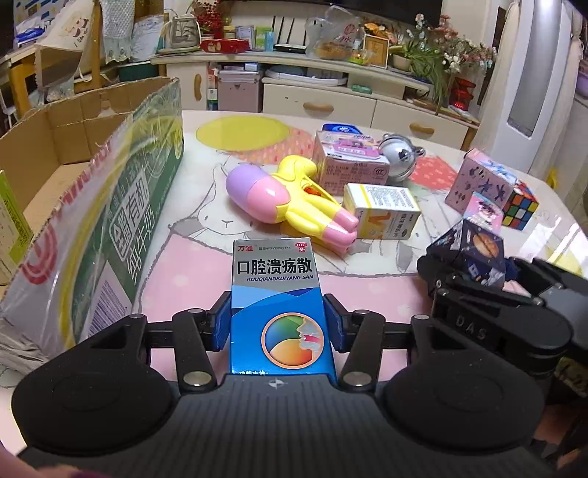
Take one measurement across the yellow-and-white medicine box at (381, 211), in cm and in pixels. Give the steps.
Real size ≈ 4.7 cm
Opposite edges: (379, 239), (383, 185)
Size in pixels = √((383 - 379)² + (239 - 185)²) = 54 px
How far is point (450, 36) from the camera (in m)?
0.876
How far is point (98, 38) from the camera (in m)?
0.808
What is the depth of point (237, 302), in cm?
13.1
